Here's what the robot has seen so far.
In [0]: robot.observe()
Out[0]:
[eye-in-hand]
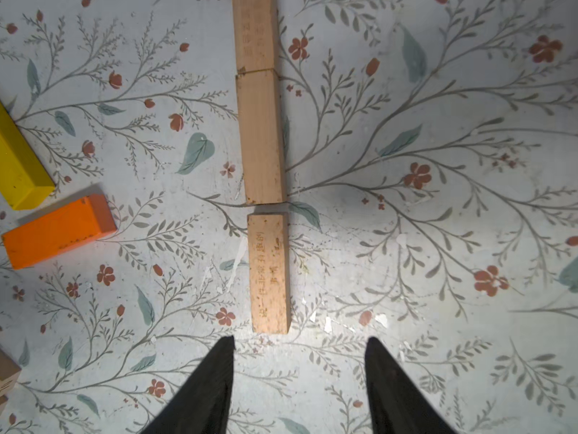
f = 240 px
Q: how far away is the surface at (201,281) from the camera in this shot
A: 189 mm
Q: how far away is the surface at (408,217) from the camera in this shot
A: 152 mm
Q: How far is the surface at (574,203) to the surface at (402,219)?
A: 95 mm
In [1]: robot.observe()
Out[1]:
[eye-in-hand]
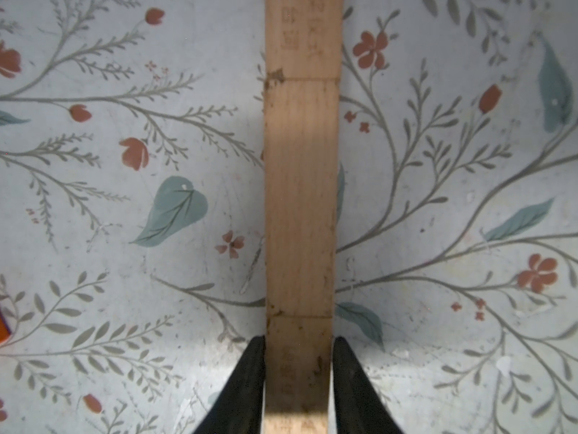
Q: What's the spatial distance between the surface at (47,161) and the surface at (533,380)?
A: 220 mm
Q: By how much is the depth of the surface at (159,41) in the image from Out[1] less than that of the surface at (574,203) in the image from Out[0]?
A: 40 mm
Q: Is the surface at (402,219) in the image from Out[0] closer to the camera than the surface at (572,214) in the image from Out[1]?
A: No
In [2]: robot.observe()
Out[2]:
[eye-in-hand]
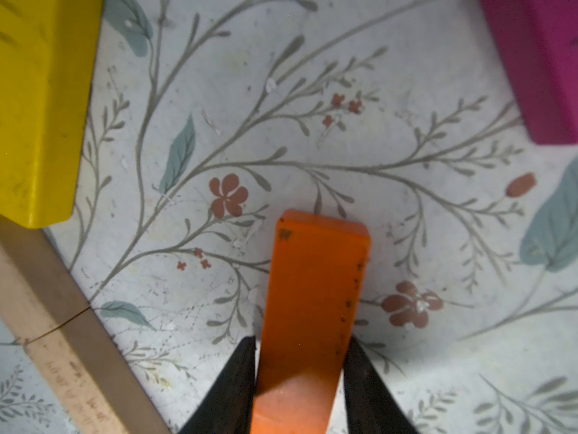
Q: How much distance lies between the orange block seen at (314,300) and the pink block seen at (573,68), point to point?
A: 85 mm
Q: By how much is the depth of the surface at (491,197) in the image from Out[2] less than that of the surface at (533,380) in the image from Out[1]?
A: 28 mm
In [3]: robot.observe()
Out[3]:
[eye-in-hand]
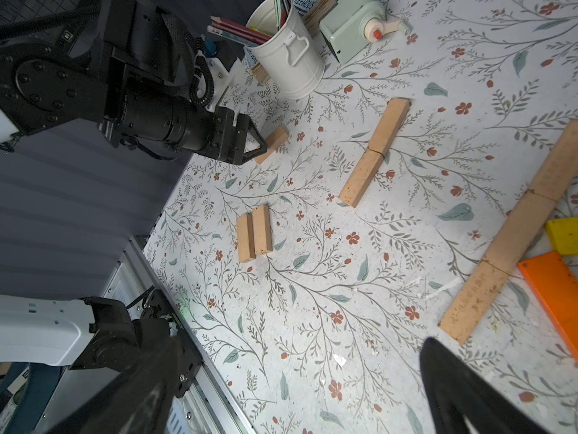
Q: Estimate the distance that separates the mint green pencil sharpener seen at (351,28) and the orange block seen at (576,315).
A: 403 mm
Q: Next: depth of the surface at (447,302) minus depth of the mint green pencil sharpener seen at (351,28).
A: -110 mm
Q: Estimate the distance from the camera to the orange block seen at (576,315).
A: 186 mm
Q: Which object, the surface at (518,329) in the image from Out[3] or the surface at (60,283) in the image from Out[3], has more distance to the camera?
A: The surface at (60,283) in the image from Out[3]
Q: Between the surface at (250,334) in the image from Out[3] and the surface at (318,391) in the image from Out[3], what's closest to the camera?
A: The surface at (318,391) in the image from Out[3]
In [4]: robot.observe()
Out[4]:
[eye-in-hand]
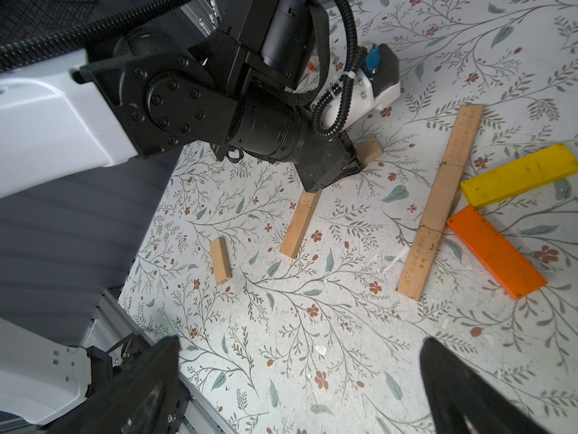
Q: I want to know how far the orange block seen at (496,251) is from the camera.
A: 228 mm
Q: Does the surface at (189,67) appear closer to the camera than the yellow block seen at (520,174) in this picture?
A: Yes
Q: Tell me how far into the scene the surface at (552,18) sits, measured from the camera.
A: 270 mm
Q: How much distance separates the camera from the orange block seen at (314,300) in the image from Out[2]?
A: 79 mm
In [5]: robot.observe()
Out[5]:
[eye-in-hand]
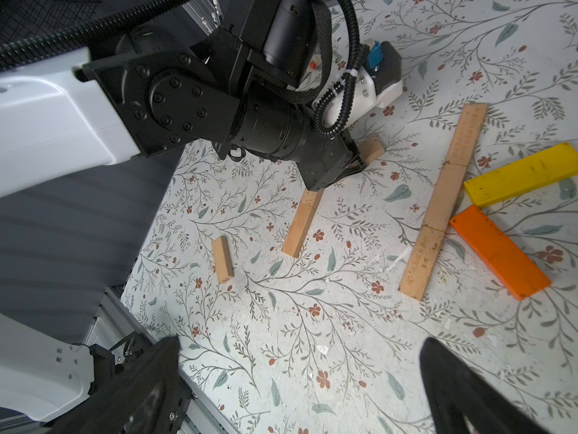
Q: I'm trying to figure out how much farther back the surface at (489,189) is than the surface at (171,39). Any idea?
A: 81 mm
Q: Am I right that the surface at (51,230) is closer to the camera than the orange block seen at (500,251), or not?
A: No
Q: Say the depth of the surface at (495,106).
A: 277 mm
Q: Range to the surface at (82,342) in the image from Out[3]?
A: 327 mm
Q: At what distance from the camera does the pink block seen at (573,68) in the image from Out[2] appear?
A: 52 mm
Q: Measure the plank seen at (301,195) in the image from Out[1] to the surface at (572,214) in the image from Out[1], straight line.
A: 109 mm
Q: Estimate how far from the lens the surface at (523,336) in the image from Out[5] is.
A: 212 mm
